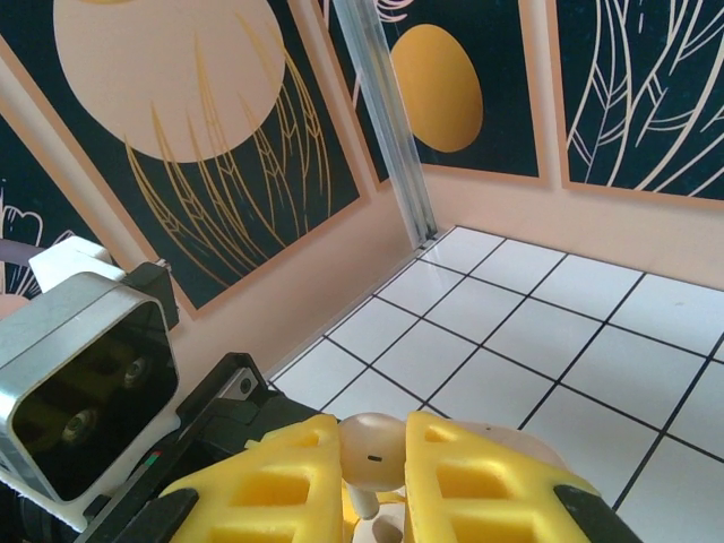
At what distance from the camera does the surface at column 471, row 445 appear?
75 mm

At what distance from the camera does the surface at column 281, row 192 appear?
640 mm

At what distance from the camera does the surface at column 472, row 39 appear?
535 mm

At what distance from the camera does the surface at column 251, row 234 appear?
629 mm

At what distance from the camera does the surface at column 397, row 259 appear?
814 mm

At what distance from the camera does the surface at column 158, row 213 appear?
546 mm

